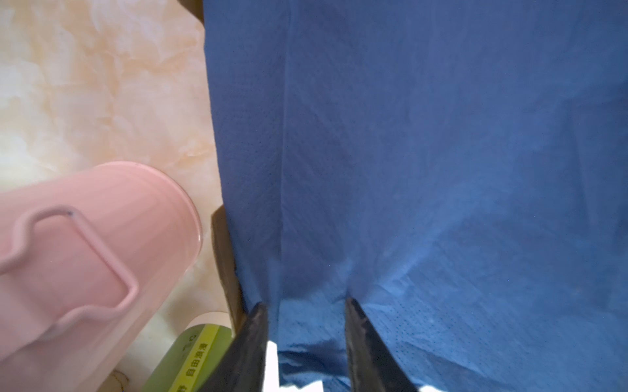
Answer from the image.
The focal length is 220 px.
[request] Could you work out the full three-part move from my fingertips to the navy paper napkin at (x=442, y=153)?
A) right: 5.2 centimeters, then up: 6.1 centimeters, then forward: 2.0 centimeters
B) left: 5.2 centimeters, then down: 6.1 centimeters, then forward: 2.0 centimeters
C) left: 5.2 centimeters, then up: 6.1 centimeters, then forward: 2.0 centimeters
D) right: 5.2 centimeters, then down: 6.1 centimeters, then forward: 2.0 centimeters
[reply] A
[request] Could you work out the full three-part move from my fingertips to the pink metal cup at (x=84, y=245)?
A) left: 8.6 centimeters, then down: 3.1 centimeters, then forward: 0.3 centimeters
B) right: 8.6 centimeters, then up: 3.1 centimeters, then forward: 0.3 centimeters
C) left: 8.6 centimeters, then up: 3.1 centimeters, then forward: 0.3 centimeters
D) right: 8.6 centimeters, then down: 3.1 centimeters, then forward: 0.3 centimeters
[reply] C
